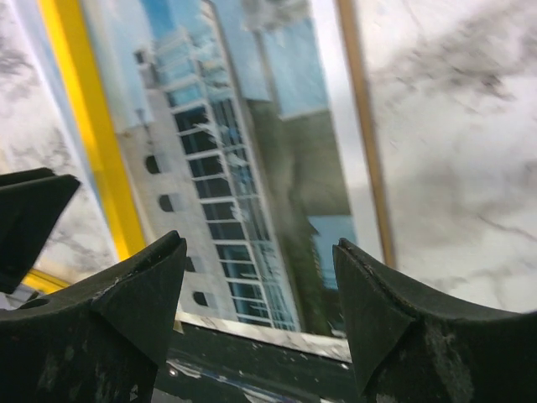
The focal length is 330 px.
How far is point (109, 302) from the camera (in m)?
0.08
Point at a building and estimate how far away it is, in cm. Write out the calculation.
Position in the image: (202, 170)
Edges: (158, 39), (234, 319)
Apparent size = sqrt((234 - 158)^2 + (319 - 39)^2) = 290 px
Real size ≈ 23.3 cm
Distance = focal length * real size / apparent size = 330 * 23.3 / 290 = 26.5 cm
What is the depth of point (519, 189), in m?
0.16
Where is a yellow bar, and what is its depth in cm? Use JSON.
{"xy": [62, 14], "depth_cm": 24.8}
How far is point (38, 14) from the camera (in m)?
0.29
